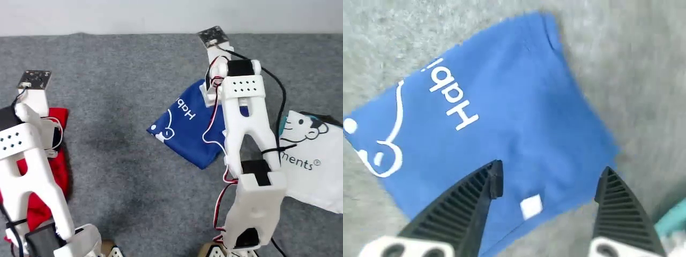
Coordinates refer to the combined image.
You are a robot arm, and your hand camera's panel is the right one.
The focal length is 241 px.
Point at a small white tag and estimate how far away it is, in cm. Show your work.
Location: (530, 205)
Edges: (522, 210), (542, 203)
Apparent span = sqrt((542 - 522)^2 + (210 - 203)^2) = 21 px
Actual span: about 1.9 cm
Distance from the camera = focal length * actual span / apparent span = 241 * 1.9 / 21 = 21.8 cm
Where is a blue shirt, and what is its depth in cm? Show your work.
Location: (504, 96)
Edges: (393, 197), (579, 90)
Apparent span = sqrt((579 - 393)^2 + (197 - 90)^2) = 215 px
Actual span: about 18.4 cm
Distance from the camera = focal length * actual span / apparent span = 241 * 18.4 / 215 = 20.6 cm
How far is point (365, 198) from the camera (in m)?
0.209
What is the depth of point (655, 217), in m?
0.223
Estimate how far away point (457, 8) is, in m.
0.192
